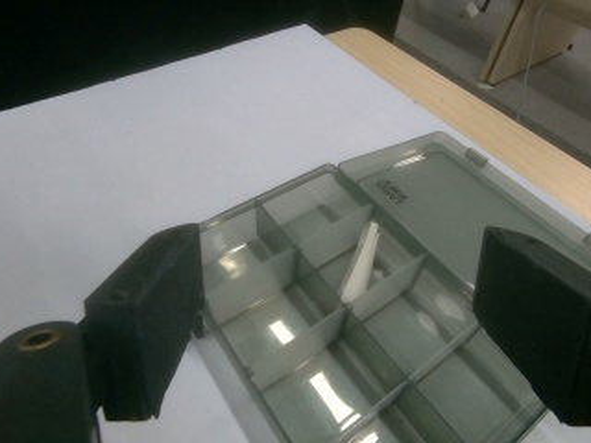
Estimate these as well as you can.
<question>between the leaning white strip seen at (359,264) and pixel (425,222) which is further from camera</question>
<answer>That would be pixel (425,222).</answer>
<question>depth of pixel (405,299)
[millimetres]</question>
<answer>Looks like 269 millimetres.</answer>
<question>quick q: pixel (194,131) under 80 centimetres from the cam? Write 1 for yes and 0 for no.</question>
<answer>1</answer>
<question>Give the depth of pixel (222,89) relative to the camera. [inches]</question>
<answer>It's 16.5 inches away.</answer>
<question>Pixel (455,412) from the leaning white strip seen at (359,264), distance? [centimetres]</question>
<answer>Straight line: 10.1 centimetres.</answer>
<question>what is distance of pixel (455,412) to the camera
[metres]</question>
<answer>About 0.225 metres.</answer>
